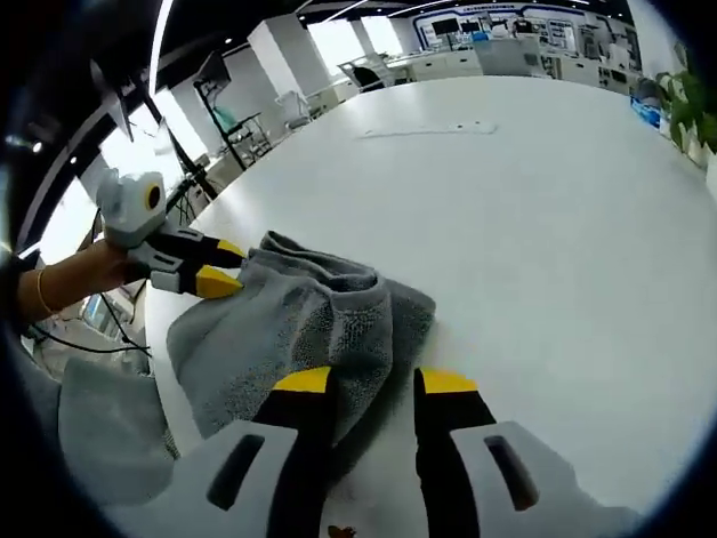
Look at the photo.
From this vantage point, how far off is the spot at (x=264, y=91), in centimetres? 363.1 cm
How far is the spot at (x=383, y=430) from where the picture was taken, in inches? 4.6 in
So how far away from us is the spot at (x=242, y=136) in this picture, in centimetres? 202.1 cm
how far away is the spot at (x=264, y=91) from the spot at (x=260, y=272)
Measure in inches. 207.2 in
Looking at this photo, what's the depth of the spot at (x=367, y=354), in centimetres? 11.1 cm
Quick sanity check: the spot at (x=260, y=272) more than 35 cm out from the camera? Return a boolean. false
